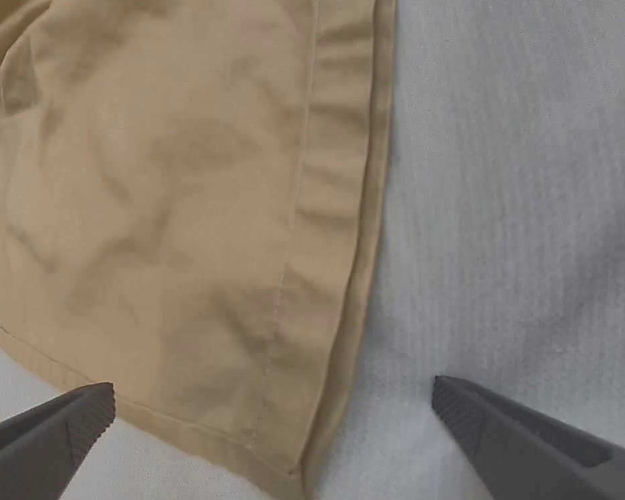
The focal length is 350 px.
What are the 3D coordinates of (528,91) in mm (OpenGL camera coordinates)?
(51, 35, -69)

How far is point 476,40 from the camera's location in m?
0.07

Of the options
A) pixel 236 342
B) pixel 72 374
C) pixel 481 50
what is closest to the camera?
pixel 481 50

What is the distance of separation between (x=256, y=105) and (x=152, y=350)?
0.09 metres

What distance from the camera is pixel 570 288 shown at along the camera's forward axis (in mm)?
73

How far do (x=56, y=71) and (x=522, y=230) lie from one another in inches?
8.70

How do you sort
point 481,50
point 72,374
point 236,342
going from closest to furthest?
point 481,50 → point 236,342 → point 72,374

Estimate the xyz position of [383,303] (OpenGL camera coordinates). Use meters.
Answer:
(0.017, -0.012, -0.080)

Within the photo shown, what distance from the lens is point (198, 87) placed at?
0.11 m

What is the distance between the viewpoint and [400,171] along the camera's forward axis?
0.08m

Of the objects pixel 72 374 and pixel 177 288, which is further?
pixel 72 374

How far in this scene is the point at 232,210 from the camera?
0.325ft

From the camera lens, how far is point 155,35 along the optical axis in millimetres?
119

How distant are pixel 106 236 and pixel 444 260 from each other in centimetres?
12.0

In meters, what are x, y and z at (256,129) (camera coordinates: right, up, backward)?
(-0.016, 0.036, -0.098)

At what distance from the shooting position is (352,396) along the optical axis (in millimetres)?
81

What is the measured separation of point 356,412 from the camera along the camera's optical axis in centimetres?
8.3

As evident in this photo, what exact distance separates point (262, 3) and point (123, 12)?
8.1 centimetres

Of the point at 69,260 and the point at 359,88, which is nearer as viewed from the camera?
the point at 359,88

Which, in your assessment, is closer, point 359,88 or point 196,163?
point 359,88

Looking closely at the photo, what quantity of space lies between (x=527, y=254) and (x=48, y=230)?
19.0 cm

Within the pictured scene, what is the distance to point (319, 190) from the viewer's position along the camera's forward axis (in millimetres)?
87

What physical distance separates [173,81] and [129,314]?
3.50 inches
